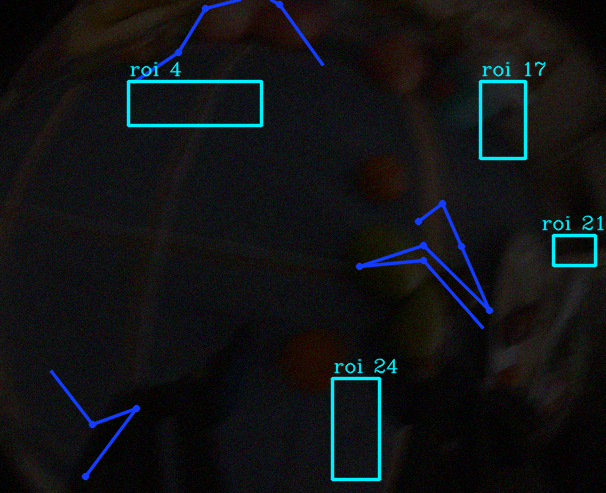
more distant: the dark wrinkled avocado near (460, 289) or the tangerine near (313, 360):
the dark wrinkled avocado
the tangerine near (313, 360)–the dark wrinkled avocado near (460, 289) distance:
12.6 cm
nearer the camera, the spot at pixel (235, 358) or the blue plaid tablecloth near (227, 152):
the spot at pixel (235, 358)
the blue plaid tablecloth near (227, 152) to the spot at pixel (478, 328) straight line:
27.8 cm
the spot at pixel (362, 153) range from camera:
17.4 cm
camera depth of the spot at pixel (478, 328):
18.5 cm
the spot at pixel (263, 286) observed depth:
14.1 cm
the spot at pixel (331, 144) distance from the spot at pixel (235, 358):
16.5 cm
